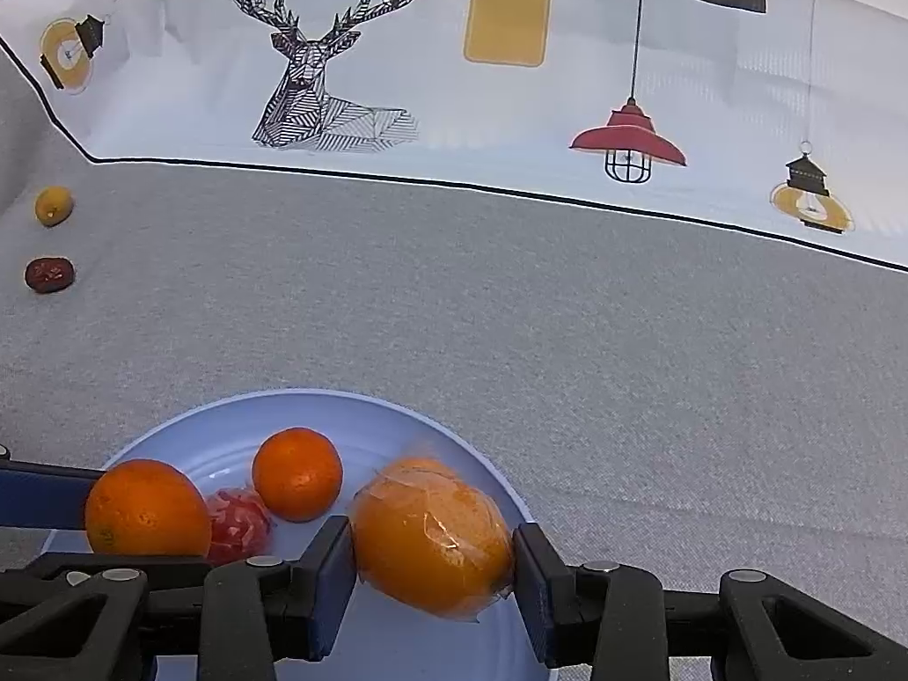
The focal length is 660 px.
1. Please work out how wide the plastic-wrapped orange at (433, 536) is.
Roughly 3.8 cm.
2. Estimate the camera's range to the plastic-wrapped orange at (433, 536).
Maybe 13.1 cm.
